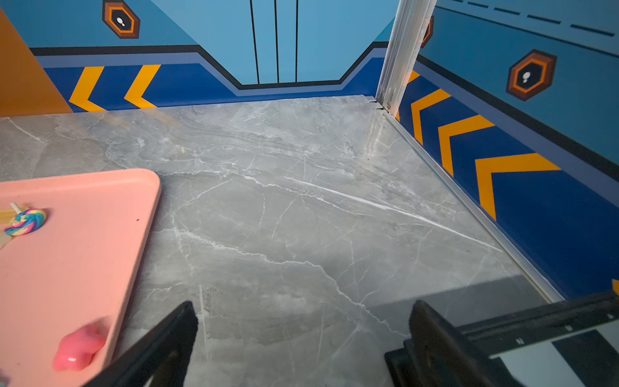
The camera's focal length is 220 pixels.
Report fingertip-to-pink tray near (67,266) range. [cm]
21.0 centimeters

